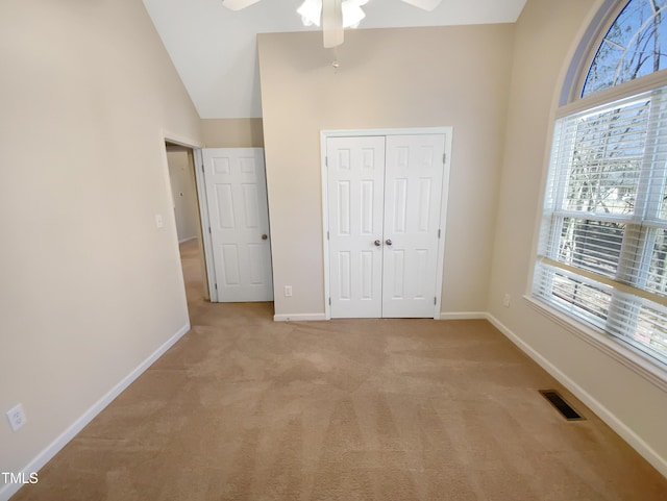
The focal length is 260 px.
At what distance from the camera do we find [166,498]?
1.31 meters

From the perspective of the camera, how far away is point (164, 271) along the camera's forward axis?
8.39ft

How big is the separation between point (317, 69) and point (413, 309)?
2739 millimetres

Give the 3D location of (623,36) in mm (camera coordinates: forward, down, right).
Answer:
(1709, -1387, 1884)

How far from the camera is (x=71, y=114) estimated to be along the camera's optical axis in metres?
1.67

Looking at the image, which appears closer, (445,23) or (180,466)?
(180,466)

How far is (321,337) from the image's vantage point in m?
2.74

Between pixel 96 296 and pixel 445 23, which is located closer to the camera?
pixel 96 296

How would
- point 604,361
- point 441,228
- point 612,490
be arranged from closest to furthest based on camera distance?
point 612,490 < point 604,361 < point 441,228

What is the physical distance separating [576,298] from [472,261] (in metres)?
1.01

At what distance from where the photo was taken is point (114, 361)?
1978mm

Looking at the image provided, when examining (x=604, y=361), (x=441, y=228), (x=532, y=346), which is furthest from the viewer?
(x=441, y=228)

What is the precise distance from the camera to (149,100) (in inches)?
92.7

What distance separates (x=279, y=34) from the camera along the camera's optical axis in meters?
2.52

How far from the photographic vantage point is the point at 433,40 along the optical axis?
2.49 metres

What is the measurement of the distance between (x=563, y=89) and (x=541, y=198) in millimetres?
823

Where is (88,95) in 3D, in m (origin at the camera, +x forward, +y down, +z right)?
(1.78, -1.05, -1.66)

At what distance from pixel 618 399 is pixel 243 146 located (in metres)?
4.01

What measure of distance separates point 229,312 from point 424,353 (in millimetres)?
2357

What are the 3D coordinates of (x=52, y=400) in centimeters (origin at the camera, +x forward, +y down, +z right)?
(155, 89, -166)

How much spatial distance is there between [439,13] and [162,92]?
2.68 metres

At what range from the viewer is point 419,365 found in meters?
2.29
